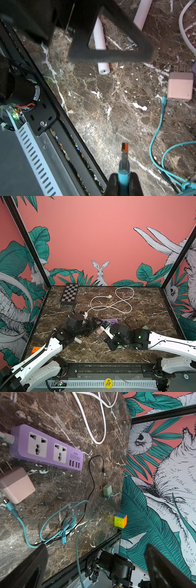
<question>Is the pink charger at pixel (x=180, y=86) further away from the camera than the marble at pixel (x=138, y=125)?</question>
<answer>No</answer>
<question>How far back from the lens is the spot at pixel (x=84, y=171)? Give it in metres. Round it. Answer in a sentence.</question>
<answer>The camera is 0.27 m from the spot at pixel (x=84, y=171).</answer>
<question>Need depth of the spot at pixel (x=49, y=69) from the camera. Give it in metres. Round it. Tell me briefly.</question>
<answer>0.37 m or so.</answer>
